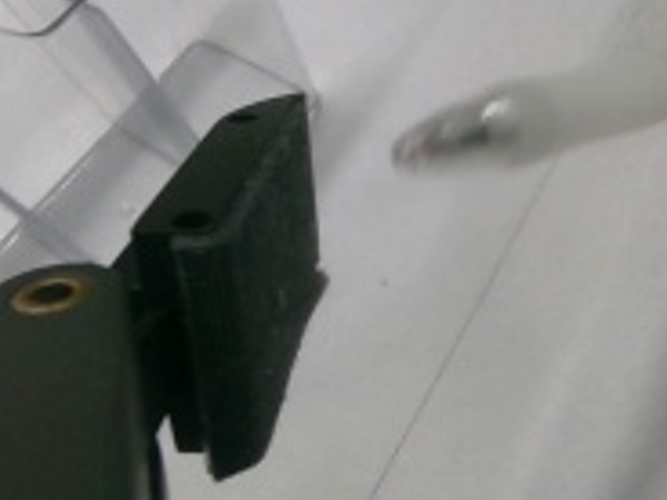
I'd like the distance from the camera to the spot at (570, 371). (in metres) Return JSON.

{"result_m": 0.191}

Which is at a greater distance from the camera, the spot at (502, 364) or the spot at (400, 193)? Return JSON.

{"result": "spot at (400, 193)"}

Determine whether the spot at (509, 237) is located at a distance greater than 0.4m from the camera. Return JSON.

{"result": false}

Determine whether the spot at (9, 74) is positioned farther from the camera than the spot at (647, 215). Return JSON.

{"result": false}

